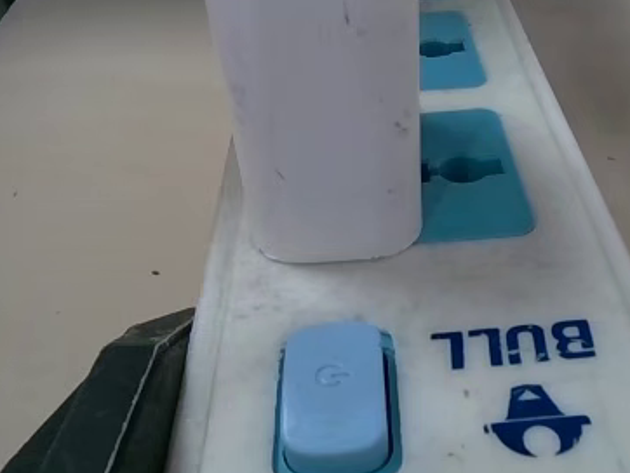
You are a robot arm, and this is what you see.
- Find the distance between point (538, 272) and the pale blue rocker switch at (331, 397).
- ~30 mm
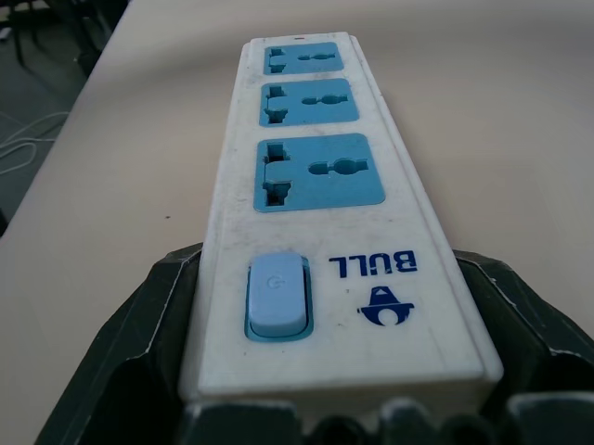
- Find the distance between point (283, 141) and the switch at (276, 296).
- ~56 mm
